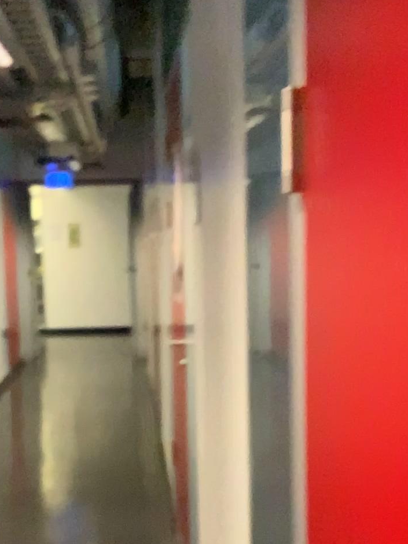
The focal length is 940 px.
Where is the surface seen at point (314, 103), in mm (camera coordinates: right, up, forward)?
(104, 158, 915)

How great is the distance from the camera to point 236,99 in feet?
6.98

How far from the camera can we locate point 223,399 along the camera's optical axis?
2.21 metres

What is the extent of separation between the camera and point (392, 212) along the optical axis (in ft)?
2.53

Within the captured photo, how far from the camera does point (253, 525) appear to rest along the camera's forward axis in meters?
1.72

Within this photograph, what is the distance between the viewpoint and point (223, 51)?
6.93 ft

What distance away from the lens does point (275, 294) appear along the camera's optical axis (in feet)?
5.07

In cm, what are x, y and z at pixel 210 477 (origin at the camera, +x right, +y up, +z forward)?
(2, -55, 246)

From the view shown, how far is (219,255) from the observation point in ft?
7.18

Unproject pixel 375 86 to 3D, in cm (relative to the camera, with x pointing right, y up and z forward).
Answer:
(14, 15, 80)

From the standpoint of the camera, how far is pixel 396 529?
0.77 meters

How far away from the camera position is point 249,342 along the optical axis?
5.56 feet
